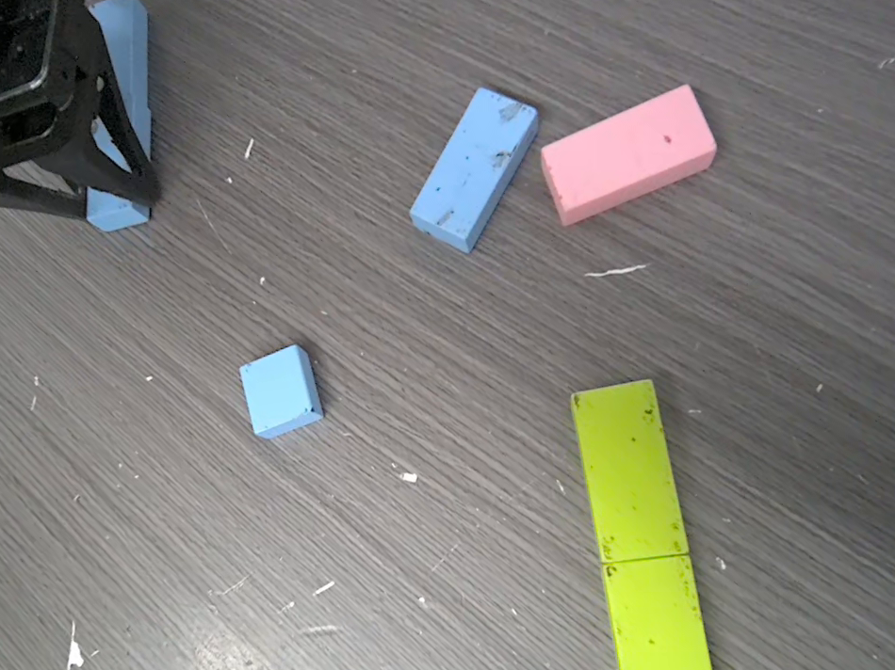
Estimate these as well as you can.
true width of the loose long blue block at 474,167 (centimeters) = 3.2
point-to-point distance the loose long blue block at 474,167–the pink block at 627,152 (centimeters) = 6.1
the loose long blue block at 474,167 end-to-end length (centimeters) = 6.4
